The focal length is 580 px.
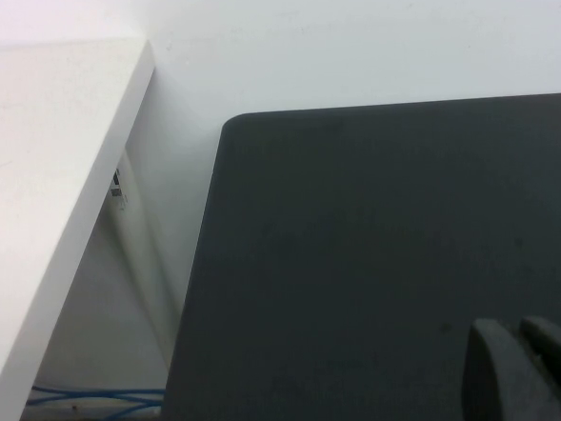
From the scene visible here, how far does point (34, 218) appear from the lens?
0.428m

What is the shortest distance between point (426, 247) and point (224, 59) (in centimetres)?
32.4

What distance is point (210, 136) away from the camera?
0.735 metres

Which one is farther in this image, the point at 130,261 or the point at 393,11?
the point at 130,261

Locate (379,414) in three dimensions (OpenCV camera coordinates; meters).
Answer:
(0.066, 0.136, 0.386)

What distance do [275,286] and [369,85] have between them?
0.303 m

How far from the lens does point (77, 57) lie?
636mm

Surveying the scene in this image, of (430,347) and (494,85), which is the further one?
(494,85)

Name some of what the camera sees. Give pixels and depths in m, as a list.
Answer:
- black table (383,246): 0.507 m

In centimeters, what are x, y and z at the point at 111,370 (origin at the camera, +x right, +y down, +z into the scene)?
(-30.5, 28.9, 106.0)

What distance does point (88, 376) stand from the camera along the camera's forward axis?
1.079 meters

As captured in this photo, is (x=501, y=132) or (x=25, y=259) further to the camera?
(x=501, y=132)

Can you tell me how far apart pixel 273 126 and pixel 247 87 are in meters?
0.056

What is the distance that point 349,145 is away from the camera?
2.087ft

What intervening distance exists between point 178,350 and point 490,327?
36.8 cm

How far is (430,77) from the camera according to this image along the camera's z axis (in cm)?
66.5

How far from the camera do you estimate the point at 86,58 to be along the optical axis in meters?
0.632

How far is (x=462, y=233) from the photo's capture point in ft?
1.673
